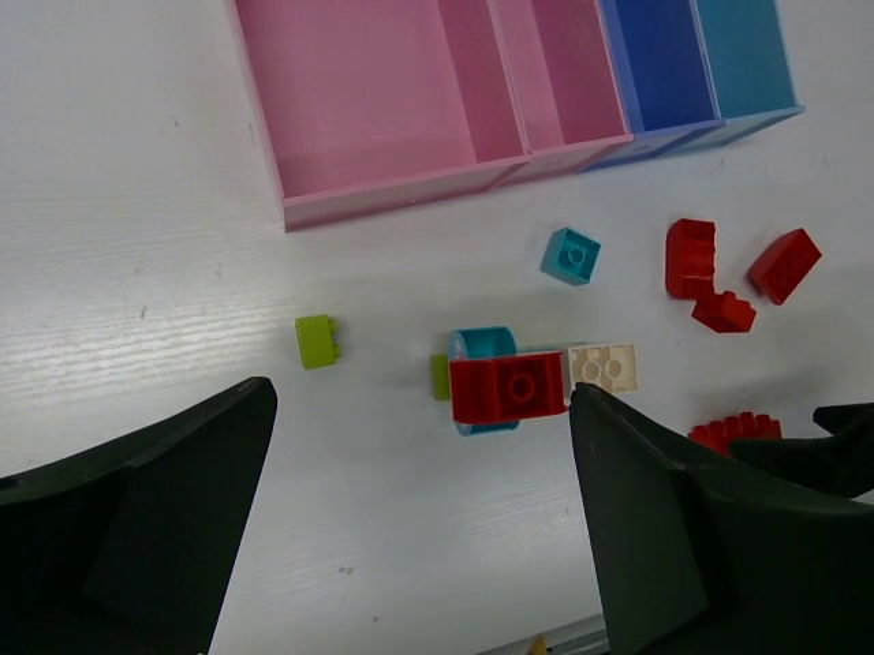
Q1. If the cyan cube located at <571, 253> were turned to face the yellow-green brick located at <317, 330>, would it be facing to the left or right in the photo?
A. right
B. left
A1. B

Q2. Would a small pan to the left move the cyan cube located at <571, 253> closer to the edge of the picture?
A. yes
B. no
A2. A

